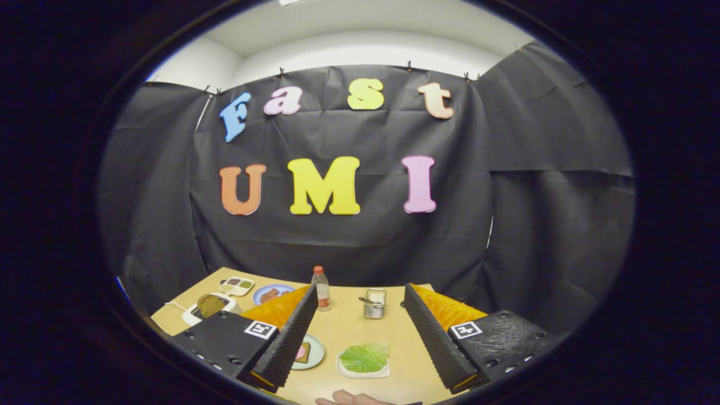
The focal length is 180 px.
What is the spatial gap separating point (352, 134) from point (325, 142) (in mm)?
143

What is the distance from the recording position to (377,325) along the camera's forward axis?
19.23 inches

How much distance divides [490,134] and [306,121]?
1009 millimetres

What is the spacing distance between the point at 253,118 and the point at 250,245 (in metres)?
0.843

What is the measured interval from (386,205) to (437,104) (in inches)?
28.24

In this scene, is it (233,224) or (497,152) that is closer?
(497,152)

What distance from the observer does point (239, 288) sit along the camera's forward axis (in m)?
0.586

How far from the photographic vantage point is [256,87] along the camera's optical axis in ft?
2.467

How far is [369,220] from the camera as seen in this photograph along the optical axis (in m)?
0.870

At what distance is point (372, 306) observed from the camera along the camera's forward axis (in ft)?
1.803

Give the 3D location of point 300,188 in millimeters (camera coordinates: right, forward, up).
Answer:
(-325, 859, 99)

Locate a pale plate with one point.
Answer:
[315, 353]

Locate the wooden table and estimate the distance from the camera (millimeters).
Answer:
(349,328), 473 millimeters

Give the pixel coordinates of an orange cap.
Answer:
(318, 269)

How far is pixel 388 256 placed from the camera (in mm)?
892

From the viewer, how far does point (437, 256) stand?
2.886 ft

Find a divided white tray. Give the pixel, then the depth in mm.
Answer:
[237, 286], 603 mm

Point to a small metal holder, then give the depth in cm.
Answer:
(373,303), 52.1 cm

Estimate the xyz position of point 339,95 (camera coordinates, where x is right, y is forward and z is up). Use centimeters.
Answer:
(-14.1, 80.4, 69.0)

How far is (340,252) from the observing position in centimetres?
88.0

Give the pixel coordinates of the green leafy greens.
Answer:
[365,358]
